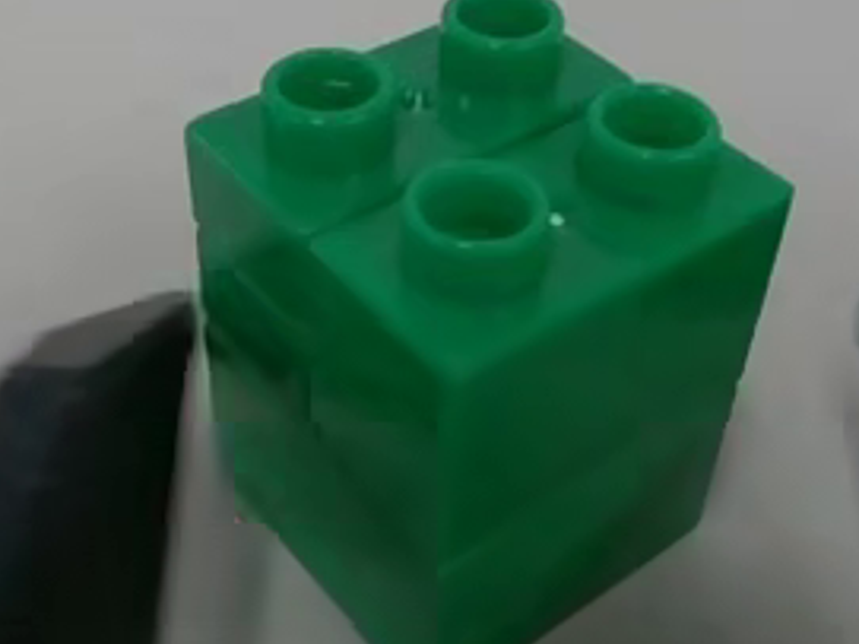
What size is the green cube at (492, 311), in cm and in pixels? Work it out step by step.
Actual size ≈ 4.8 cm
Opposite edges: (309, 52), (658, 547)
Apparent size = √((658 − 309)² + (547 − 52)²) = 606 px
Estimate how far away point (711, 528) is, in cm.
10.8
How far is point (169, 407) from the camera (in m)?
0.102
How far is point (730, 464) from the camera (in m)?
0.112
